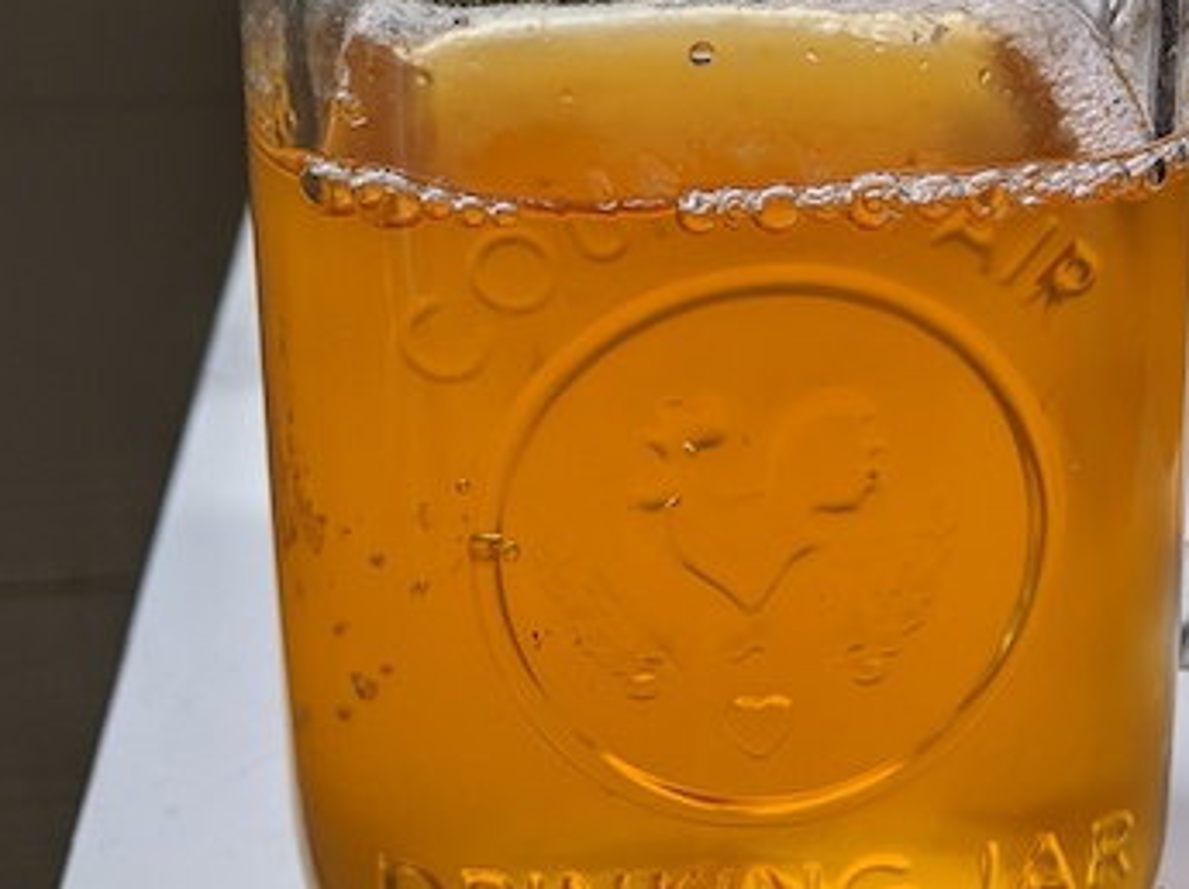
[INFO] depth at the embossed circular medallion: 0.31 m
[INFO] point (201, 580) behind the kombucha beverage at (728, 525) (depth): 0.11 m
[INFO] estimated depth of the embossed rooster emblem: 0.31 m
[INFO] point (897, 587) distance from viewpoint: 0.31 m
